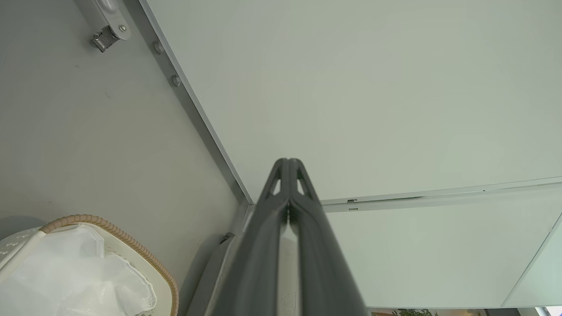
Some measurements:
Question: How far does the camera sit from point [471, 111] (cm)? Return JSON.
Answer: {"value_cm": 56.5}

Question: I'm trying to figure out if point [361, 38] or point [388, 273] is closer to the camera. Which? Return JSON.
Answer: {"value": "point [361, 38]"}

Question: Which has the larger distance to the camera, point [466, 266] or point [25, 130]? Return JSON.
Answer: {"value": "point [466, 266]"}

